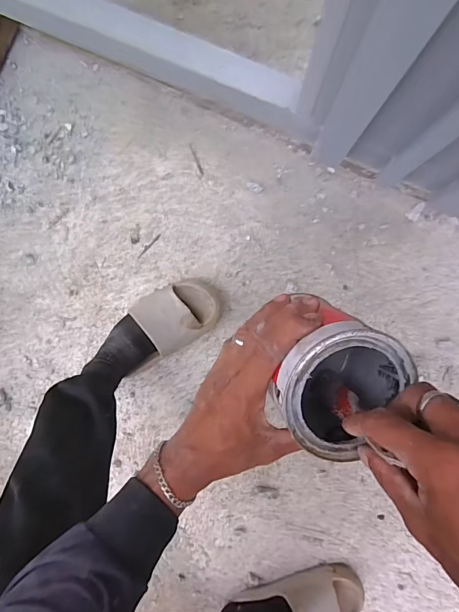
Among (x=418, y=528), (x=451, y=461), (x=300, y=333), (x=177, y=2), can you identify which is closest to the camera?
(x=451, y=461)

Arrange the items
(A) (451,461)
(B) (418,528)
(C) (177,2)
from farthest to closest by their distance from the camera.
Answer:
(C) (177,2) > (B) (418,528) > (A) (451,461)

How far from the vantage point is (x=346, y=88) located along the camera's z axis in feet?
1.354

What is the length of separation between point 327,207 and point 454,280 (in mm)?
281

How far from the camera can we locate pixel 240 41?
71.9 cm

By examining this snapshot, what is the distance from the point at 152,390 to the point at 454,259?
65.2 centimetres

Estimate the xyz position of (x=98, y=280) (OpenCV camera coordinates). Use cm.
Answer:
(-26.9, -5.2, 77.5)

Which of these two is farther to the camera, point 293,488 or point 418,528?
point 293,488

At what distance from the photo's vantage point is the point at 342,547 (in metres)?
0.777

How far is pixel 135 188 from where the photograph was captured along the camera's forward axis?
74.8 cm

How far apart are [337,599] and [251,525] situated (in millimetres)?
216

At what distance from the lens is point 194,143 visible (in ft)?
2.398

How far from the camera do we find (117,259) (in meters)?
0.766

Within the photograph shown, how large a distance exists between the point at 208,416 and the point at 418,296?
57.9cm

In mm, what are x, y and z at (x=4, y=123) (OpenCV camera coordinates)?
(-448, -362, 750)

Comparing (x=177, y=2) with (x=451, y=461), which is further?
(x=177, y=2)

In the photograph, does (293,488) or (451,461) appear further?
(293,488)

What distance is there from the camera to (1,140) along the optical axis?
75.0 cm

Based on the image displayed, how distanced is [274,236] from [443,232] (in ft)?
1.042

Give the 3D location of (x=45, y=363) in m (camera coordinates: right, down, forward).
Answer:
(-0.397, 0.124, 0.814)

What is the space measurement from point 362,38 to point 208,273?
18.60 inches

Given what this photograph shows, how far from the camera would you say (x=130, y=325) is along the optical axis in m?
0.706

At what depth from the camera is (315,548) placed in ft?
2.625
